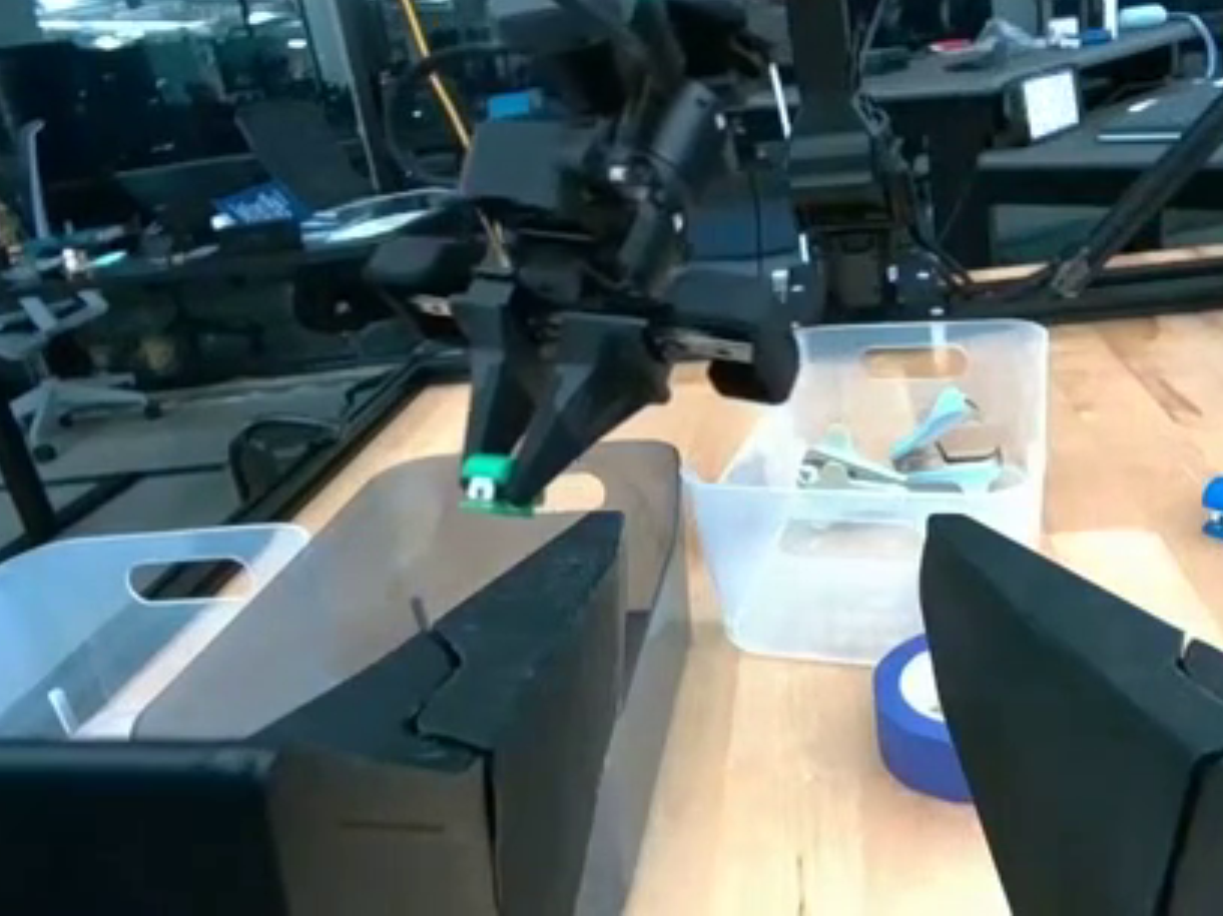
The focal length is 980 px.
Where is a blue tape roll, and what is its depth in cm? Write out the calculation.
Location: (918, 749)
Endpoints: (891, 654), (930, 793)
Apparent span = √((930 − 891)² + (793 − 654)²) = 144 px
Physical span ≈ 5.2 cm
Distance = focal length × physical span ÷ apparent span = 980 × 5.2 ÷ 144 = 35.4 cm
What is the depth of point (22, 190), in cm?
336.3
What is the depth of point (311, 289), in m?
2.455
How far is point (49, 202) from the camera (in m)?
3.393
